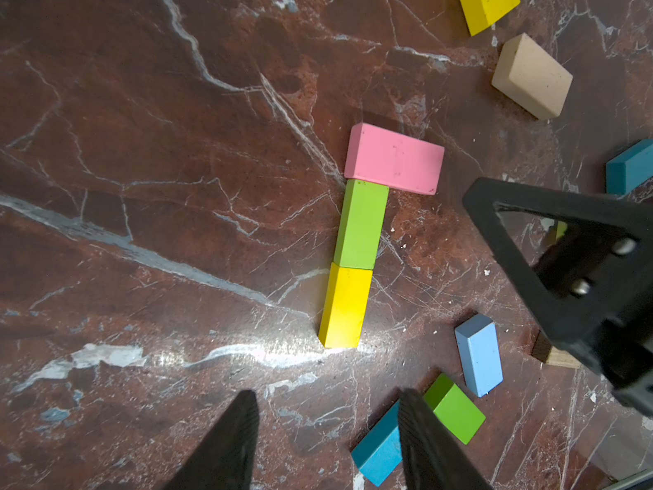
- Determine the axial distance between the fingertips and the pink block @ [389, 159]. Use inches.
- 4.2 inches forward.
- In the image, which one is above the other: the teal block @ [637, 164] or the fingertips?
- In the image, the teal block @ [637, 164] is above the fingertips.
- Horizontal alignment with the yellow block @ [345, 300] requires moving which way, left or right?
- right
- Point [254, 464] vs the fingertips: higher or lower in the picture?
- In the picture, point [254, 464] appears lower than the fingertips.
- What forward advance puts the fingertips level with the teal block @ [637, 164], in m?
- 0.197 meters along the approach axis.
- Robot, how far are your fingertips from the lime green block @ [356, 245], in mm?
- I estimate 93 millimeters.
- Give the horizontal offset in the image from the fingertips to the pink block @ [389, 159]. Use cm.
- Close to 3.6 centimeters right.
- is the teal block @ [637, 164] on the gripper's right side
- yes
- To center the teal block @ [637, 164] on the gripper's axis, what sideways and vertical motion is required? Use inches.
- It's 11.2 inches right and 1.4 inches up in the gripper's frame.
